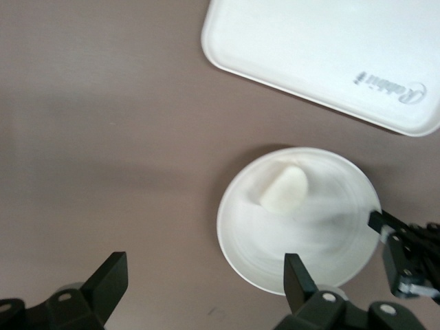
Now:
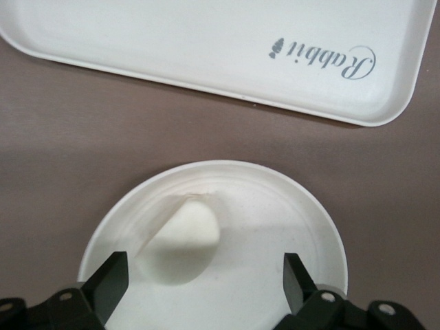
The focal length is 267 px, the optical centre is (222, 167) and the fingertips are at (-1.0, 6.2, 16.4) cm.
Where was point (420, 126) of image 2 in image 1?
out of view
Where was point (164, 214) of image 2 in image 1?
[273, 170]
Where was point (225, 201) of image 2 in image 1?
[309, 168]
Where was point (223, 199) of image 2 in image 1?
[308, 166]
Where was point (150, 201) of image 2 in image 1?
[265, 164]
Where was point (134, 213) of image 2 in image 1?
[256, 169]
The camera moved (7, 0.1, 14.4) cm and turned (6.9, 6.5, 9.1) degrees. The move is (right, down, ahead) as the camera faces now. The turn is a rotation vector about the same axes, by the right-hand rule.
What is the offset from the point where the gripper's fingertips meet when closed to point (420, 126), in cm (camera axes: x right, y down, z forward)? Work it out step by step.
In image 1: out of view, so can't triangulate
Depth ≈ 22.6 cm
Right of the camera ≈ 17.0 cm
Down from the camera ≈ -3.5 cm
From the fingertips = (right, down, depth) − fingertips = (17.0, -3.5, 22.6) − (-1.0, 6.2, 16.4) = (18.0, -9.7, 6.2) cm
Between the fingers? no
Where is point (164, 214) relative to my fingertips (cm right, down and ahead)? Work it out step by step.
In image 1: (273, 170)
Lens distortion: small
With the camera's turn undone = (273, 170) rotated by (-6.9, -6.5, -9.1) degrees = (245, 196)
Disparity in x = 245 − 164 = 81 px
Pixels from centre = 245 − 222 = 23 px
Depth = (focal length × move right − pixels from centre × move ahead) ÷ disparity = (267 × 7 − 23 × 14.4) ÷ 81 = (1869 − 331.2) ÷ 81 = 1537.8 ÷ 81 = 19.0 cm
Right of the camera = (x − centre x) × depth ÷ focal length = (164 − 222) × 19.0 ÷ 267 = -4.1 cm
Down from the camera = (y − centre y) × depth ÷ focal length = (214 − 167) × 19.0 ÷ 267 = 3.3 cm
From the fingertips = (right, down, depth) − fingertips = (-4.1, 3.3, 19.0) − (-1.0, 6.2, 16.4) = (-3.1, -2.9, 2.6) cm
Between the fingers? no
